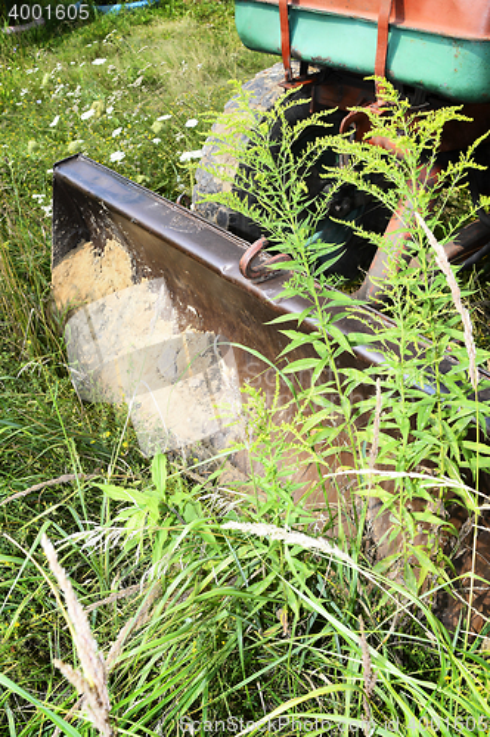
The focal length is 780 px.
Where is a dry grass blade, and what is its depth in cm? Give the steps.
Position in the image: (456, 299)
Opposite edges: (416, 212), (475, 389)
Size in pixels = √((475 - 416)² + (389 - 212)²) = 187 px
Real size ≈ 25.3 cm
Distance from the camera = focal length · real size / size in pixels = 780 · 25.3 / 187 = 105.5 cm
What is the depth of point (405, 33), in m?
1.70
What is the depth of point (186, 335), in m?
1.98
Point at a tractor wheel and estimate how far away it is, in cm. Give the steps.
Position in the image: (313, 182)
Opposite edges: (225, 108), (369, 264)
Size in pixels = √((369 - 225)² + (264 - 108)²) = 212 px
Real size ≈ 63.6 cm
Distance from the camera = focal length · real size / size in pixels = 780 · 63.6 / 212 = 234.0 cm
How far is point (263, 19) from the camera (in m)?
2.08
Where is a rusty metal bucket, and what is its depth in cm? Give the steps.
Position in the image: (167, 313)
Opposite edges: (55, 165), (309, 481)
Size in pixels = √((309 - 55)² + (481 - 165)²) = 405 px
Real size ≈ 103.6 cm
Distance from the camera = focal length · real size / size in pixels = 780 · 103.6 / 405 = 199.5 cm
